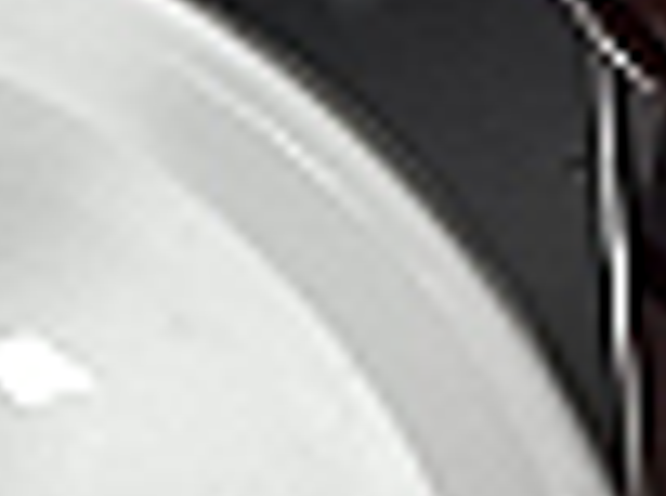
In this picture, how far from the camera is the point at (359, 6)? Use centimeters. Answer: 58.9 cm
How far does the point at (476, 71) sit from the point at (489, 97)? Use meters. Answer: 0.015 m
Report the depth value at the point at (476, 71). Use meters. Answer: 0.561 m
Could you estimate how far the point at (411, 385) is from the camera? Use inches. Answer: 6.2 in
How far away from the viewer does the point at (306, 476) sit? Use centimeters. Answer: 17.5 cm
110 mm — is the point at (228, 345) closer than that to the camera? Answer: no
